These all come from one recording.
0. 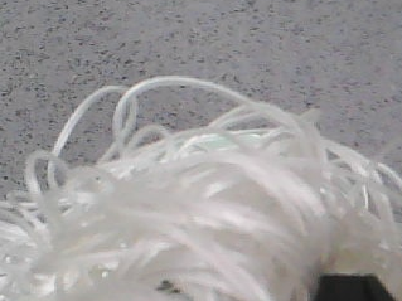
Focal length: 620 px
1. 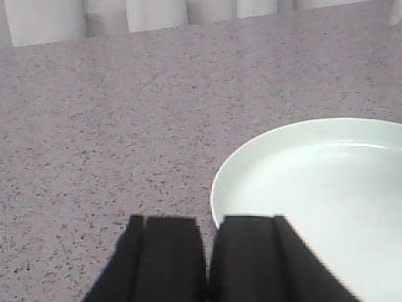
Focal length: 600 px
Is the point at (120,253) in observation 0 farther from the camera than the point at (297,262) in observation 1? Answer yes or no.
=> yes
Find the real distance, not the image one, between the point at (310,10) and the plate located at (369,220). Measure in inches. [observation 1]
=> 15.4
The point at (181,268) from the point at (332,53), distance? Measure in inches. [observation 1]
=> 21.1
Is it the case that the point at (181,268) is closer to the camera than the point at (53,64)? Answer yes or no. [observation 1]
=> yes
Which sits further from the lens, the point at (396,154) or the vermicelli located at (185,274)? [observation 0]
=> point at (396,154)
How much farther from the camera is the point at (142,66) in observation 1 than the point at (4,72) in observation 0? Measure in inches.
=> 6.4
